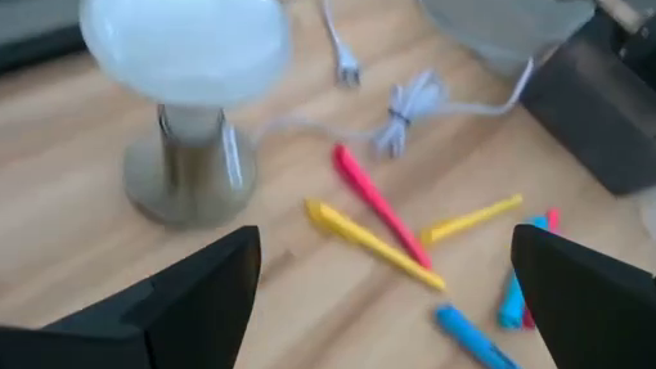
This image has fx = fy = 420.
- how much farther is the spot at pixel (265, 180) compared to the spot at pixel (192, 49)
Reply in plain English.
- The gap is 17.4cm.
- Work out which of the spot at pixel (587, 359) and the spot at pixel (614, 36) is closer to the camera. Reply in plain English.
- I'd say the spot at pixel (587, 359).
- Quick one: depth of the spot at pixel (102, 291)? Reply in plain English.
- The depth is 28.6cm.
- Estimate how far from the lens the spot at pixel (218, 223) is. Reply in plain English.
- Roughly 32.1cm.
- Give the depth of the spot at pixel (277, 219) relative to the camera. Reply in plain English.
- Depth: 34.3cm.
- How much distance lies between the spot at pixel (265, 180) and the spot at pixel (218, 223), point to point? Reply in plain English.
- Around 5.6cm, point to point.
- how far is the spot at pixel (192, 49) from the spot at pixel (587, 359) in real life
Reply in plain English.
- 17.6cm or so.
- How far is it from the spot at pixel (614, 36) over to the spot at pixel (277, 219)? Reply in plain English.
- It comes to 62.4cm.
